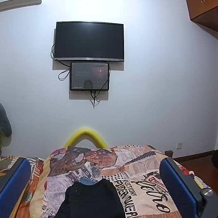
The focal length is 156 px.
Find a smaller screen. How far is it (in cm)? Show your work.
Position in the image: (89, 76)
Opposite edges: (70, 75), (108, 77)
Apparent span = √((108 − 70)² + (77 − 75)²) = 38 px
Real span ≈ 39.2 cm
Depth = focal length × real span ÷ apparent span = 156 × 39.2 ÷ 38 = 160.9 cm
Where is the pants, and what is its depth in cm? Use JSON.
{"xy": [90, 204], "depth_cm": 52.2}
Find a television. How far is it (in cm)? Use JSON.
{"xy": [89, 41], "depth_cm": 149.1}
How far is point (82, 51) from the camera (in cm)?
149.8
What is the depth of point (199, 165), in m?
1.760
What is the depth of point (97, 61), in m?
1.551
